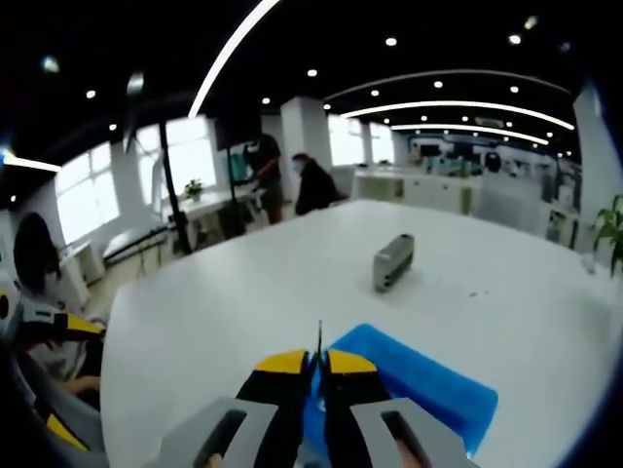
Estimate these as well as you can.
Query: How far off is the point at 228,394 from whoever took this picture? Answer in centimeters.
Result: 17.6 centimeters
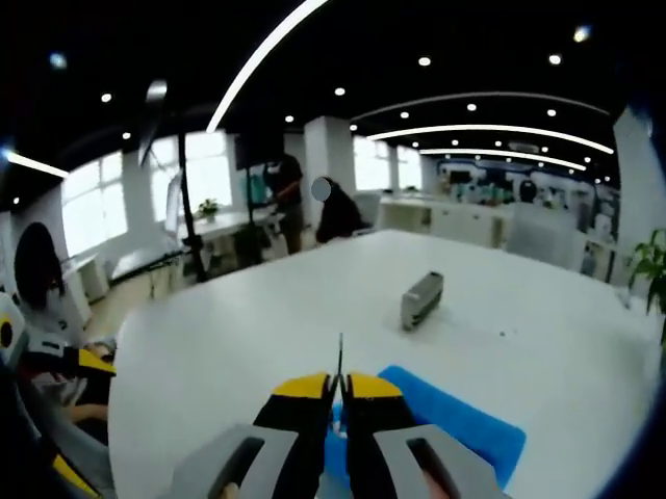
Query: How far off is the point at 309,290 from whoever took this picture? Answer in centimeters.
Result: 50.6 centimeters
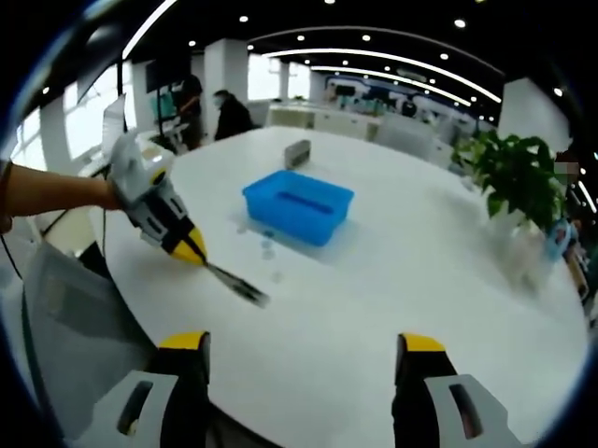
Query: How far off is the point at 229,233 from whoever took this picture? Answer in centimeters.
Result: 32.2 centimeters
